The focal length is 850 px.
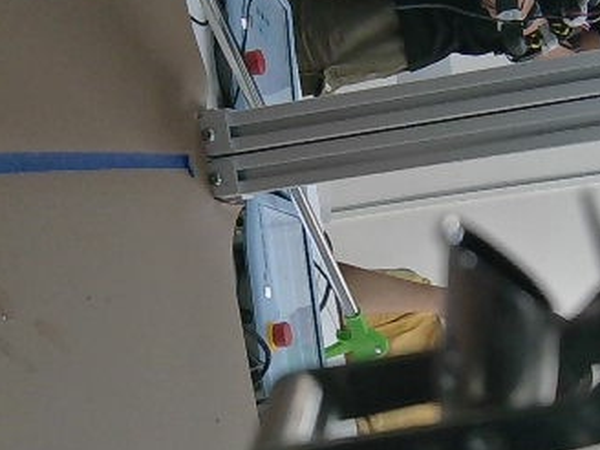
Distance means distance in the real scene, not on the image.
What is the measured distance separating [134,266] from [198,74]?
0.20 meters

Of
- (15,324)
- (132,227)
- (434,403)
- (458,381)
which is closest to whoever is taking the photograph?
(458,381)

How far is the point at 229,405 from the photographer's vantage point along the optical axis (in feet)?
2.06

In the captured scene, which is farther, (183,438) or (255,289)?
(255,289)

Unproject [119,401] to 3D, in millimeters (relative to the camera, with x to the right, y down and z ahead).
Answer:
(-101, 100, 483)

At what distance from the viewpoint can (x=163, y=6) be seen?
0.62 meters

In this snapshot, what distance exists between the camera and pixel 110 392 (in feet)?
1.56

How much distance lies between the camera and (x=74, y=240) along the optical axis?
465 millimetres

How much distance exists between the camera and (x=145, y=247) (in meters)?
0.54

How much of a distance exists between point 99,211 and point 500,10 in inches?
41.98

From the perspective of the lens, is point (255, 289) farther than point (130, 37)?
Yes

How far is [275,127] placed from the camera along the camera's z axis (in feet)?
2.06

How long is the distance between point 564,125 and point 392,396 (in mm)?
420

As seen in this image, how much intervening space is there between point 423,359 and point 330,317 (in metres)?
1.04

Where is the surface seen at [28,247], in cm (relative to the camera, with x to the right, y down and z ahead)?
(-13.2, 1.2, 42.7)

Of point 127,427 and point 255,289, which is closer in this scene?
point 127,427

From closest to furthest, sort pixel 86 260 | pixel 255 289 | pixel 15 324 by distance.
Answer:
pixel 15 324, pixel 86 260, pixel 255 289

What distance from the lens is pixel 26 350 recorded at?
0.41 meters

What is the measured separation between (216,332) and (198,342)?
0.03m

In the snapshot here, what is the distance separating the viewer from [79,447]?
1.438 ft

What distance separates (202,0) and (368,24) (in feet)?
2.39

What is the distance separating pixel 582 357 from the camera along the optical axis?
161 millimetres

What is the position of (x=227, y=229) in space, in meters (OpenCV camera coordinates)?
(-0.056, 0.004, 0.668)
